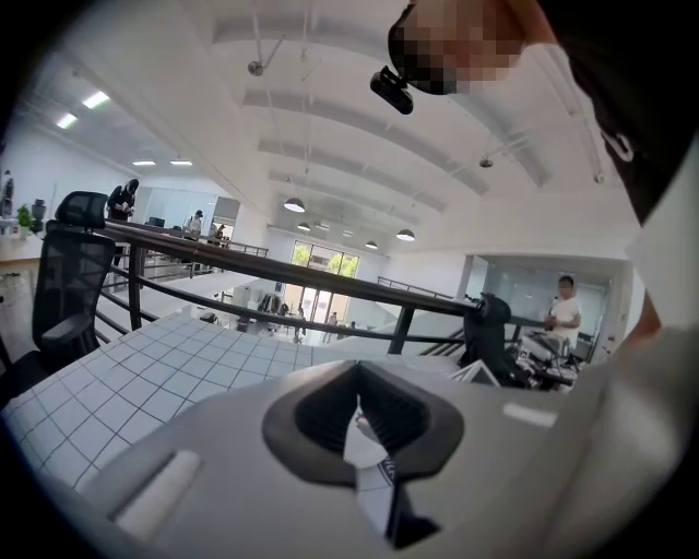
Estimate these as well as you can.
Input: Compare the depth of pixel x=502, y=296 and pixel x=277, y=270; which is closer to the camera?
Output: Pixel x=277, y=270.
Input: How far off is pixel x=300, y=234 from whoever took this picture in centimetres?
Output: 593 cm.
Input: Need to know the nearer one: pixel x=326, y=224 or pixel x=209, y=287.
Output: Pixel x=209, y=287.
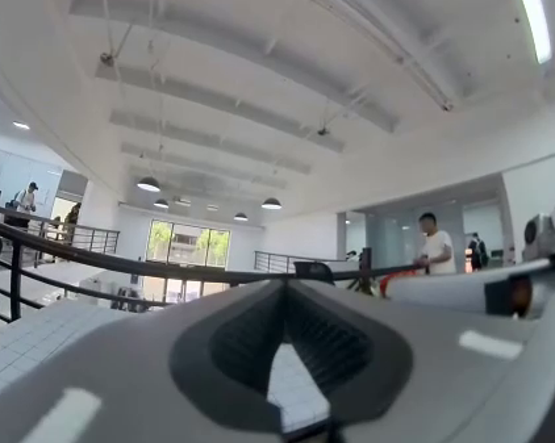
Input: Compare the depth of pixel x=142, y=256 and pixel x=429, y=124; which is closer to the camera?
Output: Pixel x=429, y=124.
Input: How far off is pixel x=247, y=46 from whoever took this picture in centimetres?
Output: 196 cm.
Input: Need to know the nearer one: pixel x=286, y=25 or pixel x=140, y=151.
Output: Pixel x=286, y=25.
